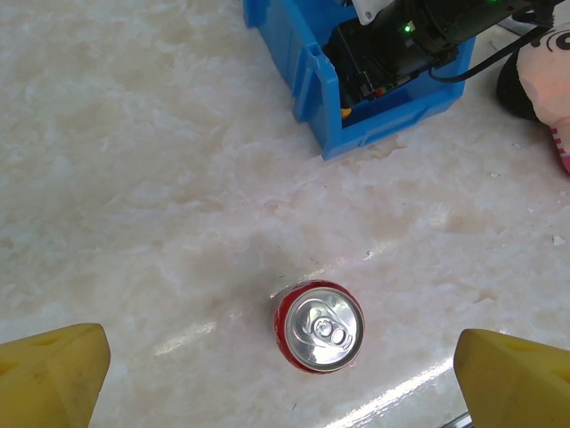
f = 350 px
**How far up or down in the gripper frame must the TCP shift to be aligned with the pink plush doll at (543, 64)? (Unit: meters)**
up 0.057m

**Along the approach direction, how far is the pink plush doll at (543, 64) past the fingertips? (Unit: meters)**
around 0.307m

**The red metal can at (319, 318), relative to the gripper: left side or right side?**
right

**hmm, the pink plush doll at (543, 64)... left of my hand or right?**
right

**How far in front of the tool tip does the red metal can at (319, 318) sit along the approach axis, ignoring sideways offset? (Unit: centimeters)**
around 11.3cm

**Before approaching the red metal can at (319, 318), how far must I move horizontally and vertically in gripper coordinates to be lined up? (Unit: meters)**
right 0.025m, down 0.093m

